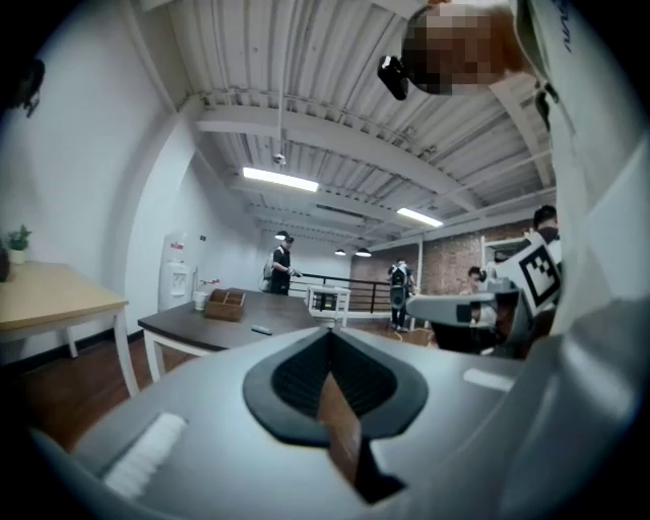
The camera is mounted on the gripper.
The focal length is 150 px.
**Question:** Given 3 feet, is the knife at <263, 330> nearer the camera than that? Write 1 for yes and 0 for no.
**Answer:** 1

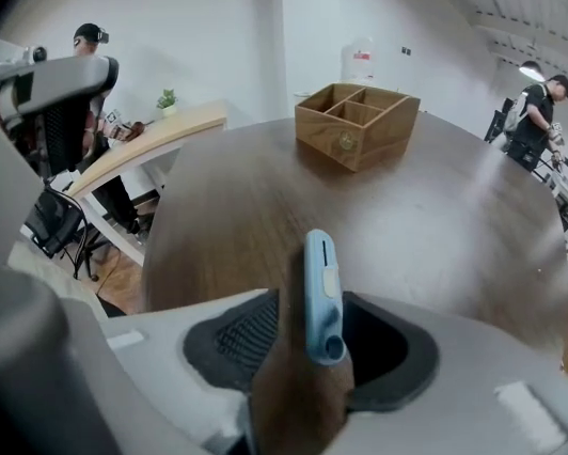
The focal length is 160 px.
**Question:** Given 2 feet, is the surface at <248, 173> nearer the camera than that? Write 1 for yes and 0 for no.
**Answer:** 1

